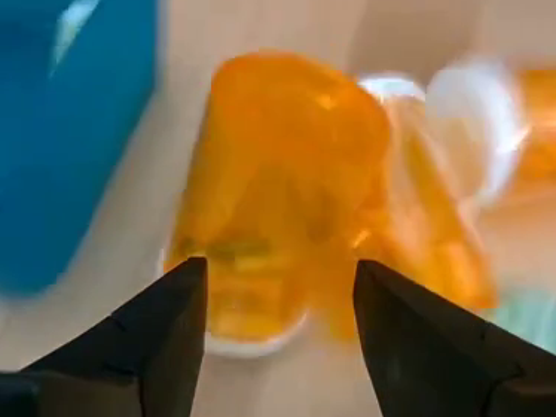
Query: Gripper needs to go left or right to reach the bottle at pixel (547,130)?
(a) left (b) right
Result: (b)
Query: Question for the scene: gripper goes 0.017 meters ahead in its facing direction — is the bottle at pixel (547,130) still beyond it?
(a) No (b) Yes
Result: (b)
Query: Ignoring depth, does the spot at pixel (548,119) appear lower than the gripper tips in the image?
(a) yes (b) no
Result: (b)
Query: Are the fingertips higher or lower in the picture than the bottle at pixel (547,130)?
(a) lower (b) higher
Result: (a)
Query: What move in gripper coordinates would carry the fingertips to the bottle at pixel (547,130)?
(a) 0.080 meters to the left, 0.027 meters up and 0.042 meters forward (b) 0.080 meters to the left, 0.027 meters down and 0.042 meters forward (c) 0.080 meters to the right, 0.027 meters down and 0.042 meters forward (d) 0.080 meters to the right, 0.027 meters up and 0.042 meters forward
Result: (d)
